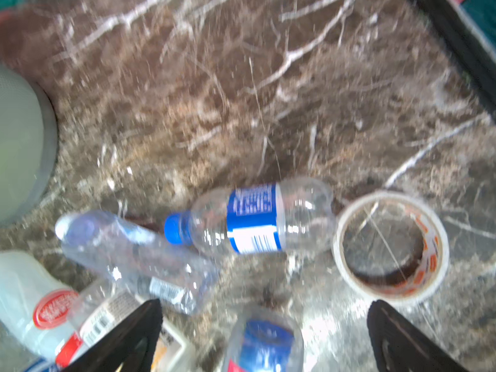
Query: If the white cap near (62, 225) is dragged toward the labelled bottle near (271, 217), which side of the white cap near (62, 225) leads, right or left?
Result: right
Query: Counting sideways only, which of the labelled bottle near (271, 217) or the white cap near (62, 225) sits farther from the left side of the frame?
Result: the labelled bottle
